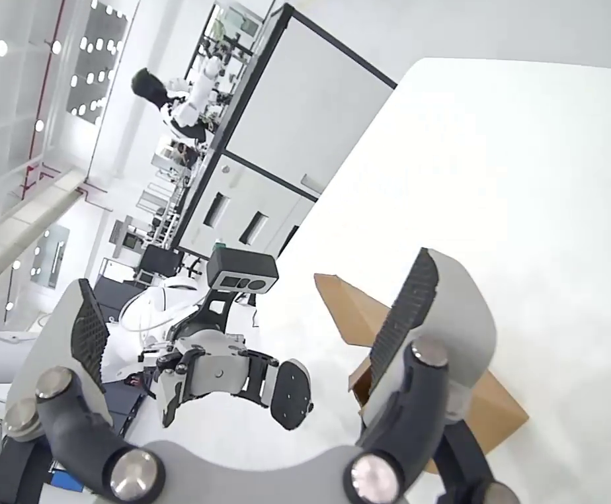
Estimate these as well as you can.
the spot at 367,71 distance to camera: 81 cm.
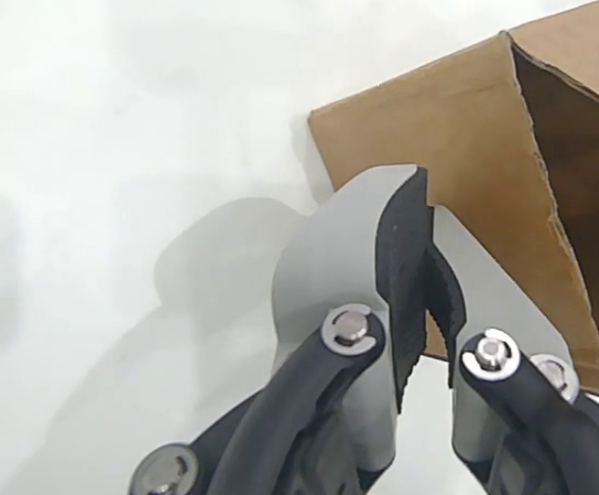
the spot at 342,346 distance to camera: 8 cm.
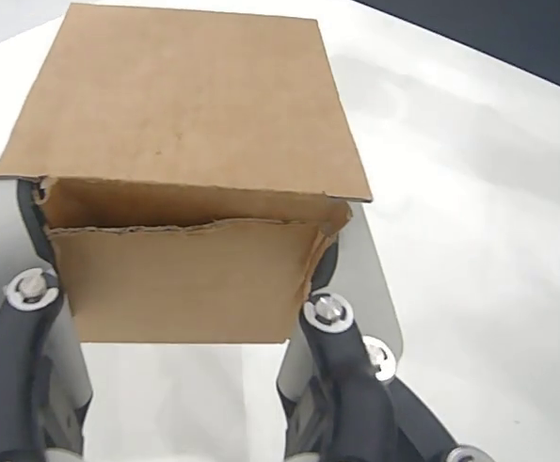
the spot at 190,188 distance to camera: 10 cm.
